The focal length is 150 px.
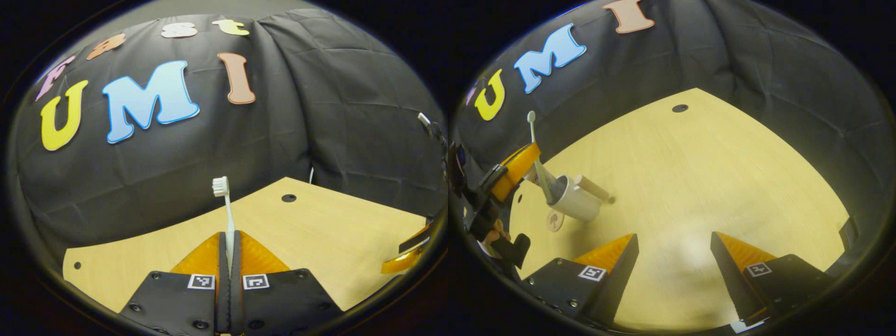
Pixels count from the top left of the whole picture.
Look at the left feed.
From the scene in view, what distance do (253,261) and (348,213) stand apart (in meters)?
0.395

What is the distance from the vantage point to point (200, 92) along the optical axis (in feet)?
1.796

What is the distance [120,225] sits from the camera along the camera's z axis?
0.487 m

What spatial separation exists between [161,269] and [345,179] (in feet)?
2.940

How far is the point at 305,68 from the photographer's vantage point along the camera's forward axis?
1.685 ft

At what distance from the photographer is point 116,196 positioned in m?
0.490

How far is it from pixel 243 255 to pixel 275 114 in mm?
724

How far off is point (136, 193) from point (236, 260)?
0.577 meters

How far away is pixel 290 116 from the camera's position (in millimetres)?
682

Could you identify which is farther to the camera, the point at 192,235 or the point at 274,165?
the point at 274,165

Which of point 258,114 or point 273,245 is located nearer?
point 273,245

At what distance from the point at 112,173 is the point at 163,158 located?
0.236 m

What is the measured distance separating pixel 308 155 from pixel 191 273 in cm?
88.6

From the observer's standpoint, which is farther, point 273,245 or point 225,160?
point 225,160

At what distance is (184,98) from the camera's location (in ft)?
1.755

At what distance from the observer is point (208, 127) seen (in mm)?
584

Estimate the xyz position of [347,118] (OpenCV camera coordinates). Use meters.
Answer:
(0.571, -0.274, 0.480)

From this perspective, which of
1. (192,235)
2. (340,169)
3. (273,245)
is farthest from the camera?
(340,169)

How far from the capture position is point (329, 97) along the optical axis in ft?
1.646

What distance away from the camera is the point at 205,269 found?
73mm

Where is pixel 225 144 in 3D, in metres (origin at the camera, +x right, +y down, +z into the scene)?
(0.005, -0.116, 0.627)

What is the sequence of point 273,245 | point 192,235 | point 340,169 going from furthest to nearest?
1. point 340,169
2. point 192,235
3. point 273,245

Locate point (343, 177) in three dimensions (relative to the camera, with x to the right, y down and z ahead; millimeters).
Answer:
(618, 52, 594)
